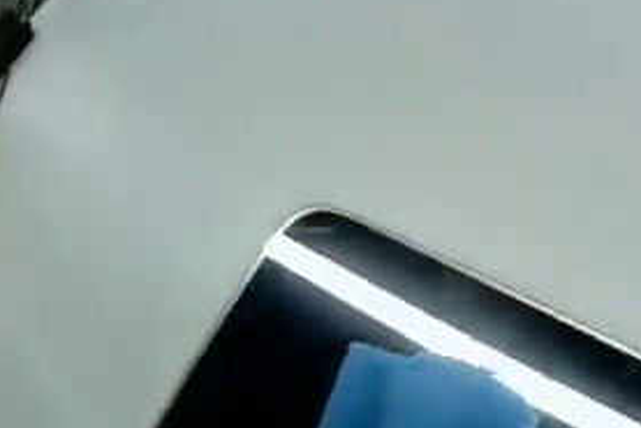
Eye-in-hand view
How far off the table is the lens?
~14.9 cm

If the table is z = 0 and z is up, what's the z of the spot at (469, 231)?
~0.0 cm

